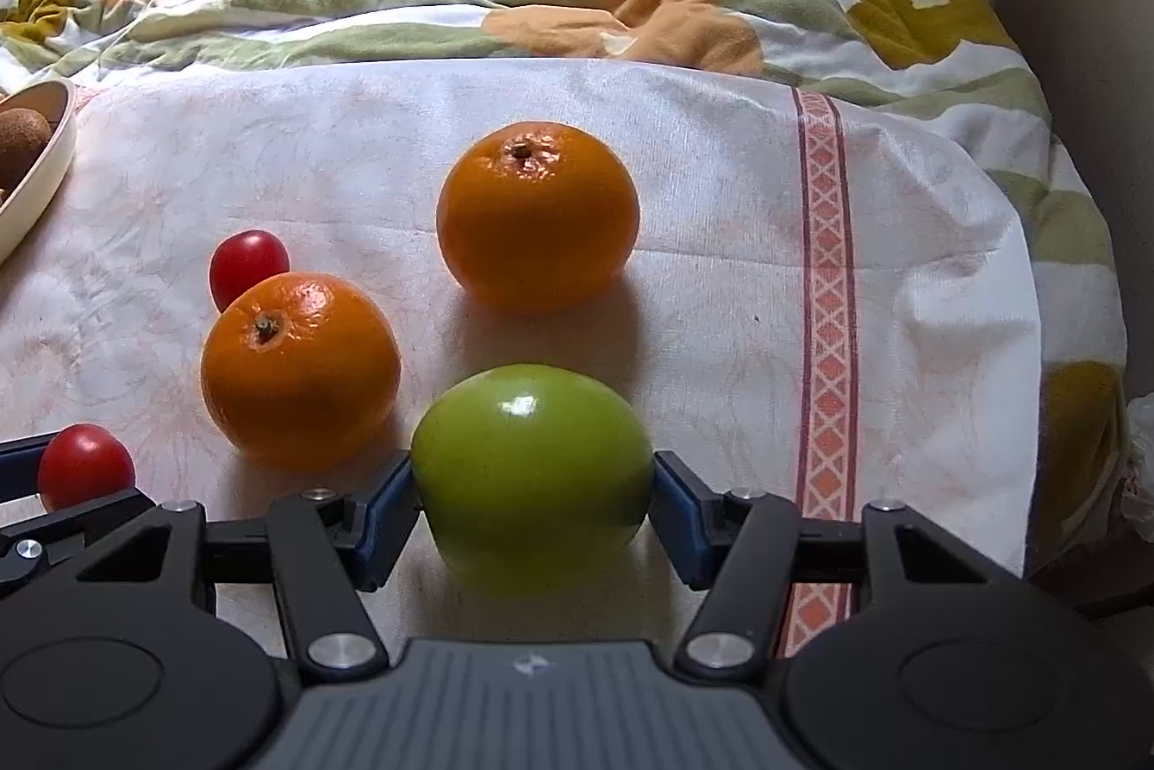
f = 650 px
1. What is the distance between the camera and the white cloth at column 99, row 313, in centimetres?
approx. 23.8 cm
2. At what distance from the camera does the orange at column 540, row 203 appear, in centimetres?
approx. 17.5 cm
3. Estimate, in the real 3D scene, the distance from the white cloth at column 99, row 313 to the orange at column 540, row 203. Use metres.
approx. 0.204 m
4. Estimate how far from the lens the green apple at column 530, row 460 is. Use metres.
approx. 0.115 m
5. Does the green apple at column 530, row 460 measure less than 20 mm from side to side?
no
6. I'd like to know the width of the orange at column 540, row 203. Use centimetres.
approx. 6.0 cm
